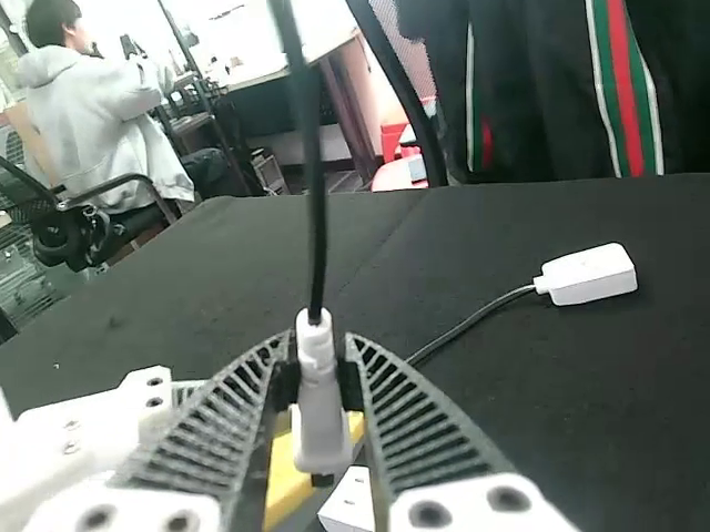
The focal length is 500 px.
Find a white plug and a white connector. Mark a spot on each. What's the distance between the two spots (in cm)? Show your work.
White plug: pixel (600, 272), depth ≈ 29.2 cm
White connector: pixel (318, 420), depth ≈ 11.6 cm
Gap across the image ≈ 15.5 cm
Depth gap = 29.2 − 11.6 = 17.6 cm
Total distance = √(gap across the image² + depth gap²) = √(15.5² + 17.6²) = 23.5 cm
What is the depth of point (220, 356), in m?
0.376
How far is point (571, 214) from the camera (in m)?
0.365
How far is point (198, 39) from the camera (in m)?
2.189
